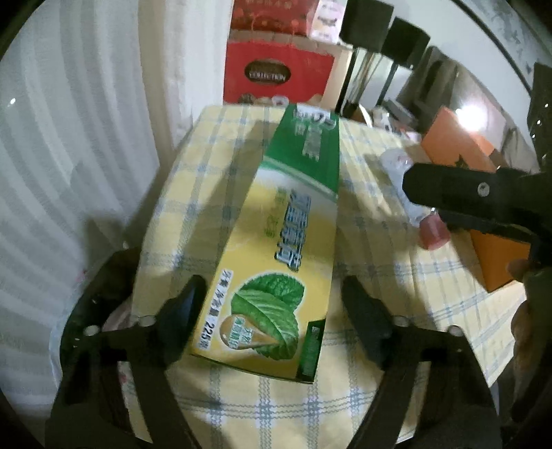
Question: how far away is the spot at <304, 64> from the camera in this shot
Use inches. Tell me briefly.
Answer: From the lens, the spot at <304, 64> is about 17 inches away.

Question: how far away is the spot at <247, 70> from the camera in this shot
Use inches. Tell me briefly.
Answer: From the lens, the spot at <247, 70> is about 17 inches away.

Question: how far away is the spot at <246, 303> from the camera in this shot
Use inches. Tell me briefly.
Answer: From the lens, the spot at <246, 303> is about 3 inches away.

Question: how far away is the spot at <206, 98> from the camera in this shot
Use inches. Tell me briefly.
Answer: From the lens, the spot at <206, 98> is about 14 inches away.

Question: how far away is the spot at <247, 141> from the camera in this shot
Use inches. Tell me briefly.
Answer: From the lens, the spot at <247, 141> is about 9 inches away.

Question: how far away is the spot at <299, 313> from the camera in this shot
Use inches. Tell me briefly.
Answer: From the lens, the spot at <299, 313> is about 3 inches away.

